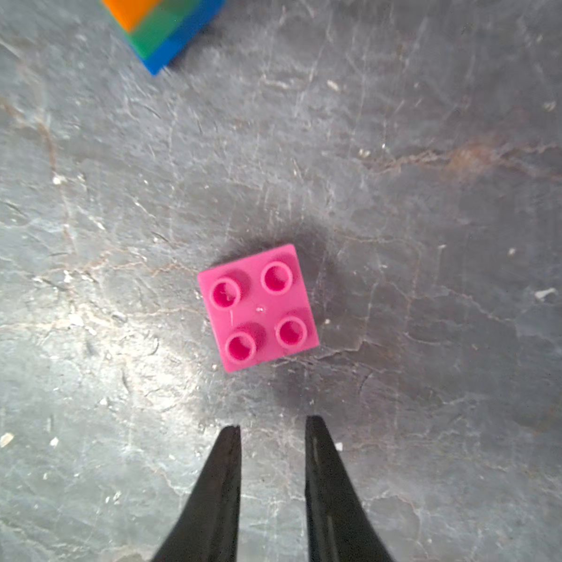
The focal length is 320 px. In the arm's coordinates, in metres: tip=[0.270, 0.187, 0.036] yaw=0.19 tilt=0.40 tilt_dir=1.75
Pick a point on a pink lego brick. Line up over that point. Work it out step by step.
Pink lego brick: pixel (253, 289)
Going straight down, the gripper lands at: (268, 408)
Gap right in the picture ≈ -0.004 m
Gap up in the picture ≈ 0.046 m
Picture right, in the arm's axes = (cos(yaw), sin(yaw)) = (cos(0.19), sin(0.19)) = (0.982, 0.189)
Picture up, in the arm's axes = (-sin(yaw), cos(yaw)) = (-0.189, 0.982)
Move = gap right × picture right + gap up × picture up = -0.004 × (0.982, 0.189) + 0.046 × (-0.189, 0.982) = (-0.013, 0.044) m
New position = tip + move = (0.270, 0.187) + (-0.013, 0.044) = (0.257, 0.231) m
Length of the move = √((-0.013)² + 0.044²) = 0.046 m
Already lined up (within 0.02 m)? 0.046 ≥ 0.02, so no
